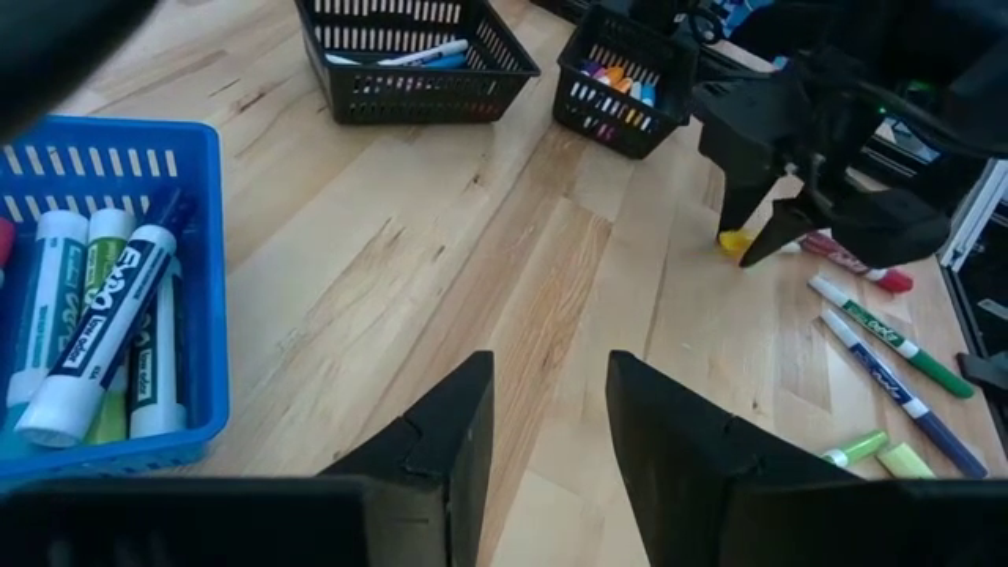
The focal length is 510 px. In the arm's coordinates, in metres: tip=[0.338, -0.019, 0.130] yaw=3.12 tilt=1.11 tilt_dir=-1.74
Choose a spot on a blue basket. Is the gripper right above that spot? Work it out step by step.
Blue basket: at (88, 164)
Going straight down, the gripper lands at: (439, 554)
Gap right in the image ≈ -0.181 m
Gap up in the image ≈ 0.132 m
Image right, in the arm's axes = (cos(yaw), sin(yaw)) = (cos(3.12), sin(3.12)) = (-1.000, 0.022)
Image up, in the arm's axes = (-sin(yaw), cos(yaw)) = (-0.022, -1.000)
Move = gap right * image right + gap up * image up = -0.181 * (-1.000, 0.022) + 0.132 * (-0.022, -1.000) = (0.178, -0.136) m
Goal = tip + move = (0.338, -0.019) + (0.178, -0.136) = (0.516, -0.155) m
Length of the move = sqrt(0.178^2 + (-0.136)^2) = 0.224 m
Lined up (within 0.02 m)? 0.224 >= 0.02, so no
